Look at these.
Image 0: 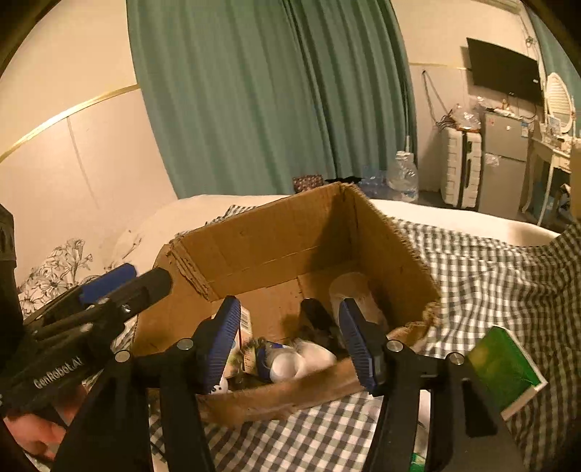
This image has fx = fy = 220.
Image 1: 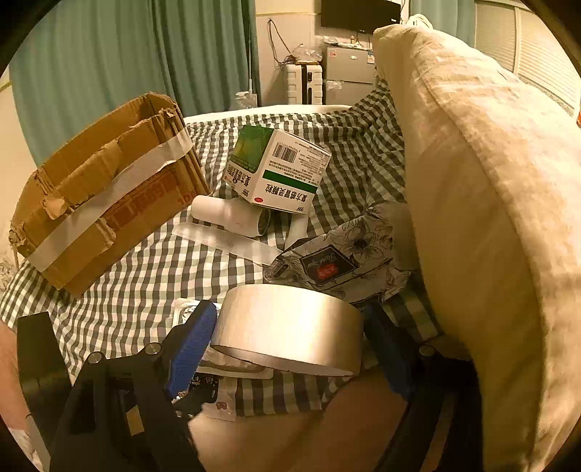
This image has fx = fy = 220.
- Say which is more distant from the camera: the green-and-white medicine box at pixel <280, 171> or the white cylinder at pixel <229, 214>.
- The white cylinder.
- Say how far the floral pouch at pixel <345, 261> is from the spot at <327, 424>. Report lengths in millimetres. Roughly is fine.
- 115mm.
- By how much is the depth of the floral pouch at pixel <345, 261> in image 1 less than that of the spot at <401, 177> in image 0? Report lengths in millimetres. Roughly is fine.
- 1136mm.
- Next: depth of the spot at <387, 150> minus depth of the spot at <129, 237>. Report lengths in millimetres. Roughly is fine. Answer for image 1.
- 61mm.
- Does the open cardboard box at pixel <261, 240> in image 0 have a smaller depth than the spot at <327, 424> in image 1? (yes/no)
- No.
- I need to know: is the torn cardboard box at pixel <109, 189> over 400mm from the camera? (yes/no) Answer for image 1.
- No.
